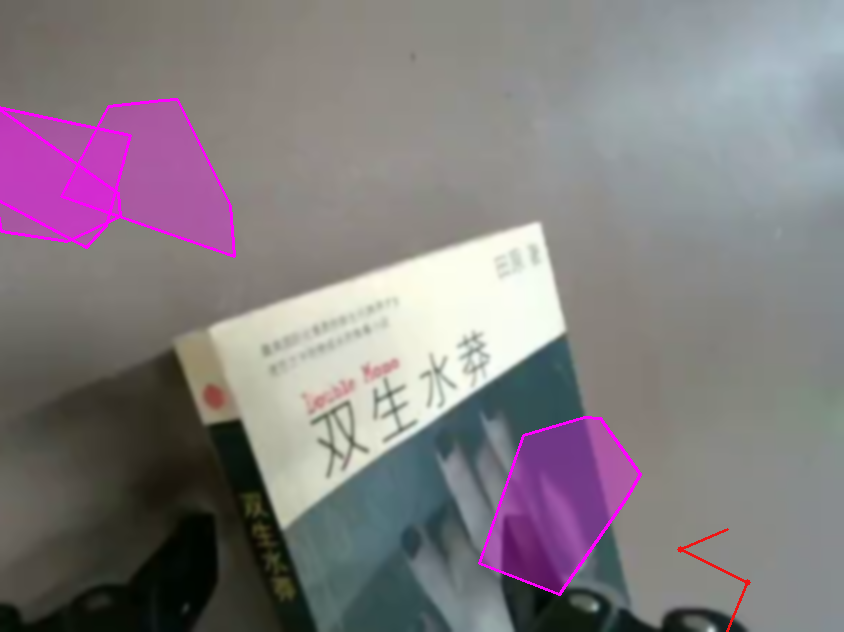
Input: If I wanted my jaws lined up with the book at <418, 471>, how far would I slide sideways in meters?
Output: 0.016 meters to the right
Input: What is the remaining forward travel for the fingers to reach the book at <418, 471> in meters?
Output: ~0.013 meters
